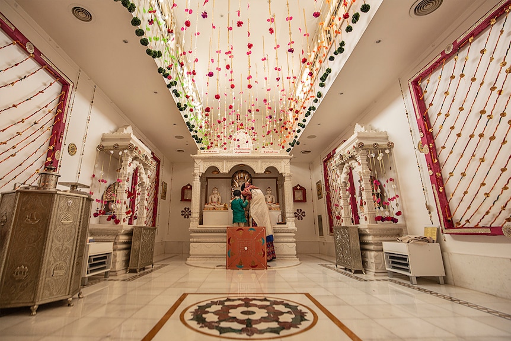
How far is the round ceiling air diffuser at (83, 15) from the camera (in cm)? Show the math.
Endpoints: (71, 9), (92, 19)
Real span ≈ 33.4 cm
Span in pixels = sqrt((92 - 71)^2 + (19 - 9)^2) = 23 px
Focal length ≈ 230 px
Distance = focal length * real span / span in pixels = 230 * 33.4 / 23 = 334.0 cm
